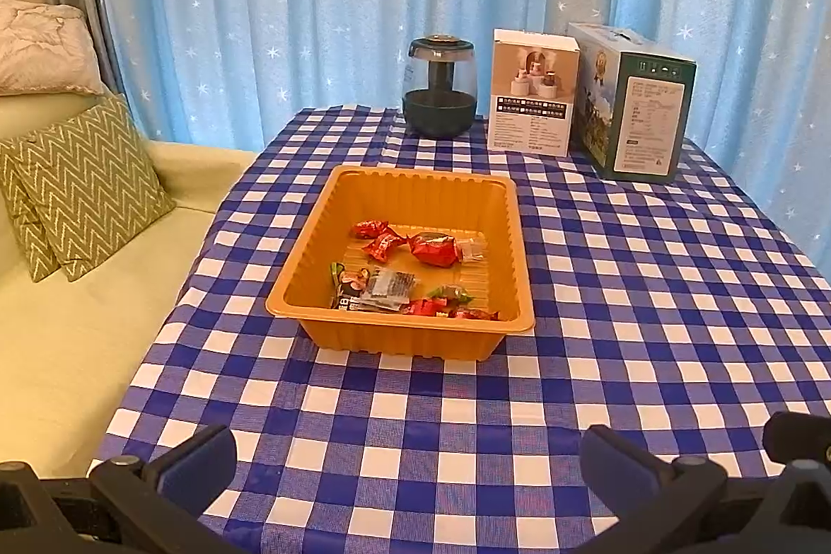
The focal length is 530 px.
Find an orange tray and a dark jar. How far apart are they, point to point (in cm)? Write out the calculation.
Orange tray: pixel (394, 340), depth ≈ 44.1 cm
Dark jar: pixel (440, 89), depth ≈ 82.7 cm
Offset across the image ≈ 38.9 cm
Depth offset = 82.7 - 44.1 = 38.6 cm
Distance = sqrt(offset across the image^2 + depth offset^2) = sqrt(38.9^2 + 38.6^2) = 54.8 cm
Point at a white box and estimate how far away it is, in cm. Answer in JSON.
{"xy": [532, 93], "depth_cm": 75.6}
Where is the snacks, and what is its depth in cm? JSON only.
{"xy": [389, 286], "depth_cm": 48.4}
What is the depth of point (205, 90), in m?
1.302
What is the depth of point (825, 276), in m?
1.000
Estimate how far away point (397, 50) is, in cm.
106.4
